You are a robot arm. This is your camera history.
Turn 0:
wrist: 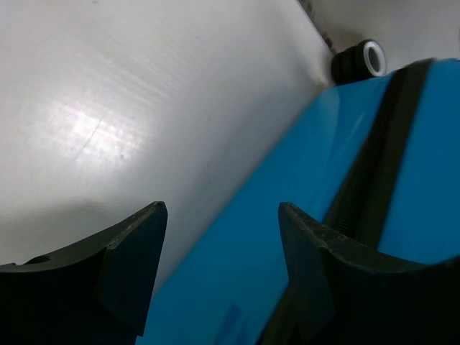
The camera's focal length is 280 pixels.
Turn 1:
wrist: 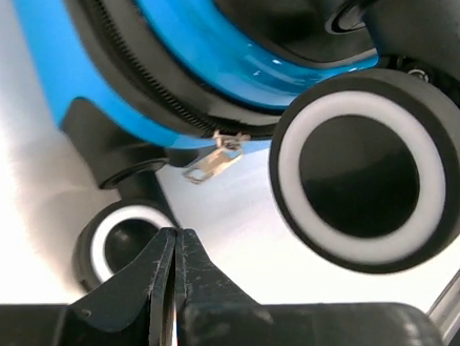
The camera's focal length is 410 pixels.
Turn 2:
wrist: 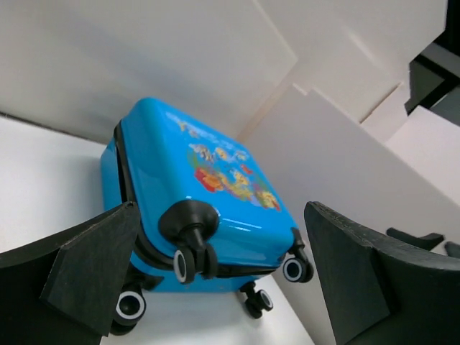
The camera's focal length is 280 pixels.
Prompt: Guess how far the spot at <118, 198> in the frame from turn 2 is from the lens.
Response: Around 56.7 cm

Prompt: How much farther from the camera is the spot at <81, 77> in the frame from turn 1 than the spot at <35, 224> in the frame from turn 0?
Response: 3.3 cm

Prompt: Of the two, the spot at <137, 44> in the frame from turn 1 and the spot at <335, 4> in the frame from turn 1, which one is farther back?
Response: The spot at <137, 44> in the frame from turn 1

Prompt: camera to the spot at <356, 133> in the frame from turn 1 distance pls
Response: Around 10.6 cm

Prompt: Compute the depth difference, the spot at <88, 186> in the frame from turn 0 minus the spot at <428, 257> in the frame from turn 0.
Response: Around 2.5 cm

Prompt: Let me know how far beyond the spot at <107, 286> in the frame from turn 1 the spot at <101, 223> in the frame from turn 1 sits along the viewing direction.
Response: Around 11.1 cm

